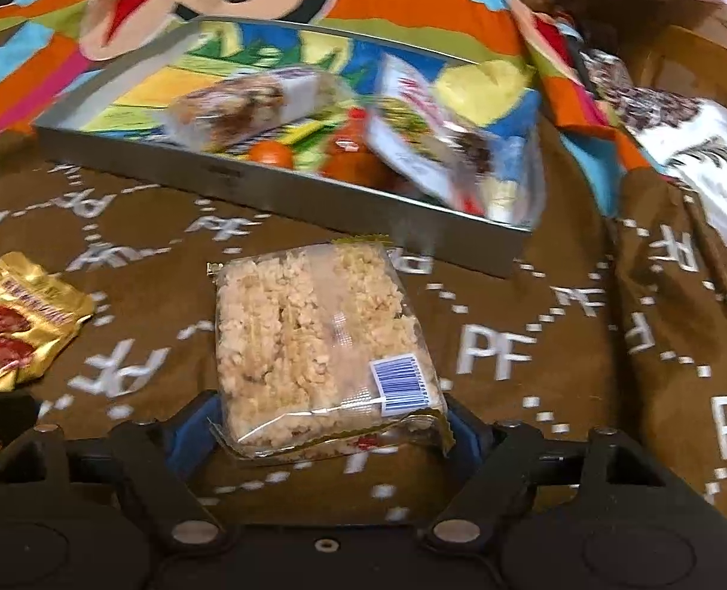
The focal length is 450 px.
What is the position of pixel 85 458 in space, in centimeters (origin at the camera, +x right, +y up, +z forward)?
(-5.4, -3.3, 7.1)

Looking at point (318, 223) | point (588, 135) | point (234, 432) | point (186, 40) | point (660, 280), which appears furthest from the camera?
point (186, 40)

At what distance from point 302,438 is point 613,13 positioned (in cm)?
85.1

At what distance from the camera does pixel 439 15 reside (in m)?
0.425

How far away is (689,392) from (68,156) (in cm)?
37.6

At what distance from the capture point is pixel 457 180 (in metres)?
0.234

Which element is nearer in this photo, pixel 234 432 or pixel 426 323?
pixel 234 432

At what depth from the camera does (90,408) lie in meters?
0.133

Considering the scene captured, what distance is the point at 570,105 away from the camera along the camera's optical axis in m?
0.338

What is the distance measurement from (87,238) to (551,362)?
0.240m

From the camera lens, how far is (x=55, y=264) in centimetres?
18.4

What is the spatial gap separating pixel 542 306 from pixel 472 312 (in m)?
0.041

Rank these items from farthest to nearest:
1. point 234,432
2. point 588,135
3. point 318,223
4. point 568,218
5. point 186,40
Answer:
1. point 186,40
2. point 588,135
3. point 568,218
4. point 318,223
5. point 234,432

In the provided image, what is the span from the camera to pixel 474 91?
0.367m

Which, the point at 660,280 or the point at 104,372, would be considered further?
the point at 660,280

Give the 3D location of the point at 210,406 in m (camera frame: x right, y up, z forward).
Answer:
(-0.042, -0.032, 0.118)

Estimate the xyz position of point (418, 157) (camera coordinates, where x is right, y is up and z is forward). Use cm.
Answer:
(2.9, 7.1, 22.3)

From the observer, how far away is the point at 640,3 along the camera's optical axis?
50.6 cm

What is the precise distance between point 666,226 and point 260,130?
0.252 metres

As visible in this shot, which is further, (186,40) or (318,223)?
(186,40)

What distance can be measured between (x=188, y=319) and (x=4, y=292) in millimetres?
89

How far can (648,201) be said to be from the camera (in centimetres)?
21.1

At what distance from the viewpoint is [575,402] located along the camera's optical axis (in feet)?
0.535
